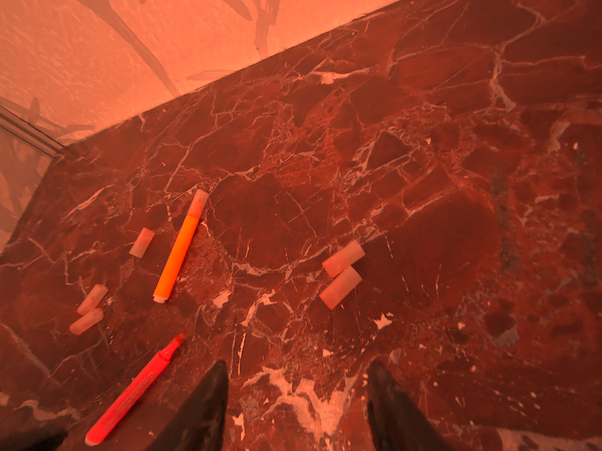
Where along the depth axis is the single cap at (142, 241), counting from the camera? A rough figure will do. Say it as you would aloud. thirty-three centimetres
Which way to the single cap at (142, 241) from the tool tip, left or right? left
